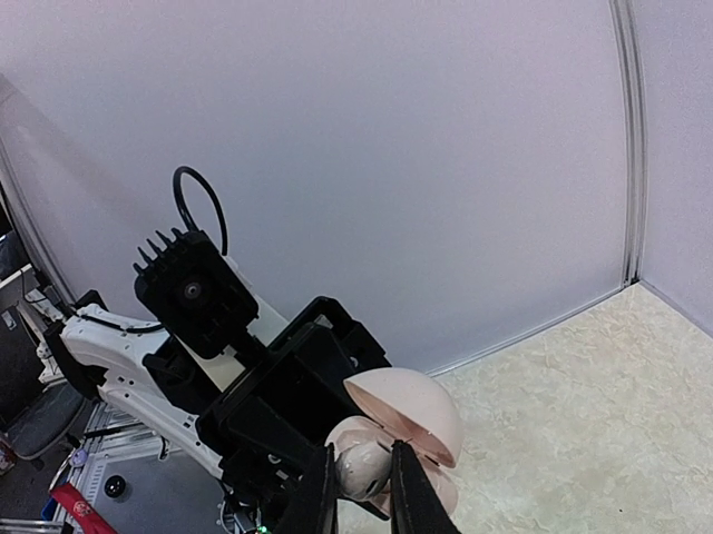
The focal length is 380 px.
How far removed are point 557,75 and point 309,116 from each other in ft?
1.28

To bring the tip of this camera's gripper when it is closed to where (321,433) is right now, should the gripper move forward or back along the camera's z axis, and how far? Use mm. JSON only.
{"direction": "forward", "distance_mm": 84}

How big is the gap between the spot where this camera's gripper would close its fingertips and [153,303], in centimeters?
9.2

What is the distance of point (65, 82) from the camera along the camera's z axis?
37.4cm

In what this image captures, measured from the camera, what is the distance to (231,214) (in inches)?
19.75

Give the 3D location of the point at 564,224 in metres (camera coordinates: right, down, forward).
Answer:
(0.365, -0.073, 0.604)

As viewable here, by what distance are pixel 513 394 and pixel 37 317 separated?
4.214 feet

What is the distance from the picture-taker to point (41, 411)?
4.625 feet

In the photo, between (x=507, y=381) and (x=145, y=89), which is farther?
(x=507, y=381)

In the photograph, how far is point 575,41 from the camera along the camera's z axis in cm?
46.5

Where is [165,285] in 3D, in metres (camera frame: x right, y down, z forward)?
(-0.071, 0.007, 0.127)

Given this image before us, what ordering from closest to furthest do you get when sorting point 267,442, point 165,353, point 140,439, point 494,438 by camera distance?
point 267,442 < point 165,353 < point 494,438 < point 140,439

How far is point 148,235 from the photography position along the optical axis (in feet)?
1.62

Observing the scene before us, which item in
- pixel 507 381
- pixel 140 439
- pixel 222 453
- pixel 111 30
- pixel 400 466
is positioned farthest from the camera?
pixel 140 439

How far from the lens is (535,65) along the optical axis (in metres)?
0.47

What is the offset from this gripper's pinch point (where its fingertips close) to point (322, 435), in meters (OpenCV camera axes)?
(-0.019, 0.033, 0.085)

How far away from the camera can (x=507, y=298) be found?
646 mm

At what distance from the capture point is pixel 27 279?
622 mm

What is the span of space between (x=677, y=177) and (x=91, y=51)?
92.5cm

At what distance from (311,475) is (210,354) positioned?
0.09 m

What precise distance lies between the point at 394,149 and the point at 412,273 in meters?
0.19

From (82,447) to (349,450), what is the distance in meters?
0.93

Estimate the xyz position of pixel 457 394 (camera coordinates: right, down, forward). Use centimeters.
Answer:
(16.0, 20.9, 57.7)

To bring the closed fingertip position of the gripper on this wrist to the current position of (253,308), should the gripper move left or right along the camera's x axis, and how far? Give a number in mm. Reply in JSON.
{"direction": "left", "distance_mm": 46}

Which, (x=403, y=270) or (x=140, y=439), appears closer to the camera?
(x=403, y=270)

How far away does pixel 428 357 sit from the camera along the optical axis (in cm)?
66.9

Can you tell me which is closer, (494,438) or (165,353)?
(165,353)
